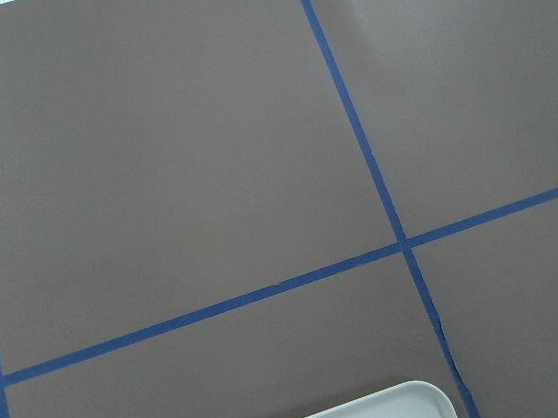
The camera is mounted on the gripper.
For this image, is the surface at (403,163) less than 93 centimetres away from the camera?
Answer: yes
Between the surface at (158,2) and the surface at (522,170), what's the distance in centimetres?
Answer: 44.1
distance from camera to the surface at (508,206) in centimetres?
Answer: 44.8
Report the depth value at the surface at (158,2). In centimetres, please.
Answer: 50.6
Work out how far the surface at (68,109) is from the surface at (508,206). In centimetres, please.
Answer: 47.0
